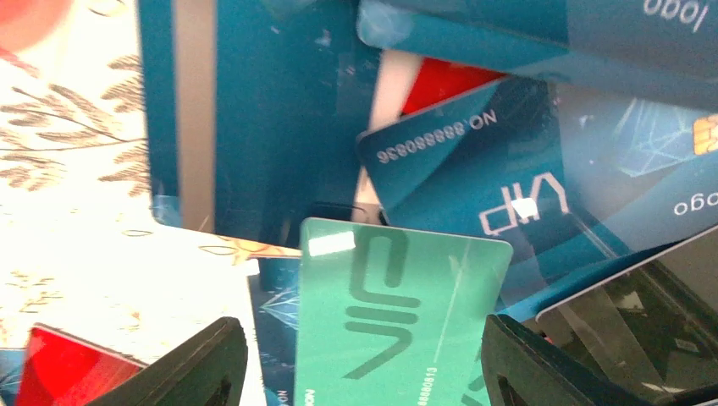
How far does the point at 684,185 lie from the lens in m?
0.088

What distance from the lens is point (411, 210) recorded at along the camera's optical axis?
0.311ft

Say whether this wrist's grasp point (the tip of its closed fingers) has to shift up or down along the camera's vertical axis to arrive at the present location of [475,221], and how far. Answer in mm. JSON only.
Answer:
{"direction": "up", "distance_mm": 30}

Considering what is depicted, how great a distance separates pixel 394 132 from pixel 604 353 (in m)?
0.096

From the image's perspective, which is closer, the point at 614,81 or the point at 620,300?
the point at 614,81

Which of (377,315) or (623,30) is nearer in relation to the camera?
(623,30)

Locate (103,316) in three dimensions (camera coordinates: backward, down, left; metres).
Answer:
(-0.118, 0.036, 0.084)

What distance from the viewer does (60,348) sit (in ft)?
0.409

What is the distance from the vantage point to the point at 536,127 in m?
0.084

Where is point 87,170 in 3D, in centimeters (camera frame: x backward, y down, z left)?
(-9.6, -1.0, 7.3)

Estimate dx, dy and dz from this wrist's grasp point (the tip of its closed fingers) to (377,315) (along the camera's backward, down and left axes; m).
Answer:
(-0.014, -0.001, -0.003)

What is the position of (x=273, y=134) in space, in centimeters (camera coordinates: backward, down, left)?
(-8.9, -1.8, 2.2)

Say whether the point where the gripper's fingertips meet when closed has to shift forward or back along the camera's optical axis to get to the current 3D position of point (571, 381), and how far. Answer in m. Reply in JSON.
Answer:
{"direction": "back", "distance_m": 0.036}

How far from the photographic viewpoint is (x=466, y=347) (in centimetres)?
11.4

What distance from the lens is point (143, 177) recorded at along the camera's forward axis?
0.315 ft

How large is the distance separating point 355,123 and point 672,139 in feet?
0.242

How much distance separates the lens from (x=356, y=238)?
10.0 centimetres

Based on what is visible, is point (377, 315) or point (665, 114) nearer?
point (665, 114)

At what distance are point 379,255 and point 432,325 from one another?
29mm

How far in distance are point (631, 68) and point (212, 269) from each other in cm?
11.7

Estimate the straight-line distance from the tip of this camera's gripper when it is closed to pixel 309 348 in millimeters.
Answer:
32

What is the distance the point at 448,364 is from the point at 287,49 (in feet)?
0.339

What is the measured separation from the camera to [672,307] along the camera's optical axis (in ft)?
0.338

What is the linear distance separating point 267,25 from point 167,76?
0.090 ft

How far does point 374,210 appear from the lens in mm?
97
